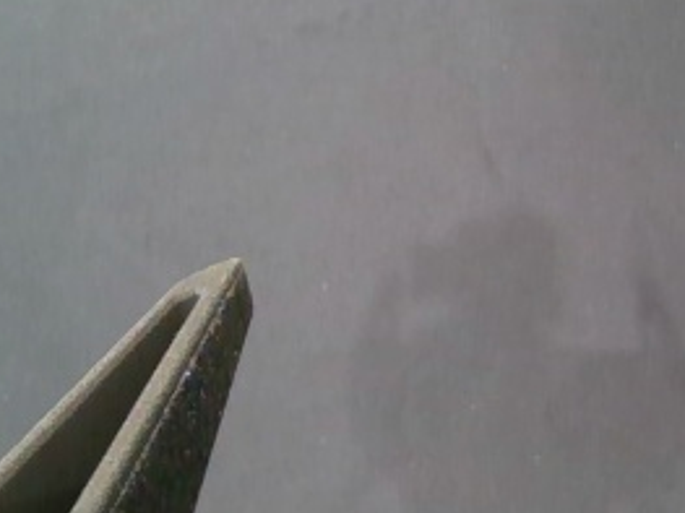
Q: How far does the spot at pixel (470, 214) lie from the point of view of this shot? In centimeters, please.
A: 36.2
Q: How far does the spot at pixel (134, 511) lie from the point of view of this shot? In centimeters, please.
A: 8.7
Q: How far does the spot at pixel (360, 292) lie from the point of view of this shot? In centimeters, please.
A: 36.2
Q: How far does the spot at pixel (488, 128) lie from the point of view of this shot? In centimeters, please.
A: 37.5
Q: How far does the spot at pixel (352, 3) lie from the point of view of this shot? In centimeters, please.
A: 42.0
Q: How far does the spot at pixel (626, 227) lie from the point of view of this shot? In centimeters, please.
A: 33.9
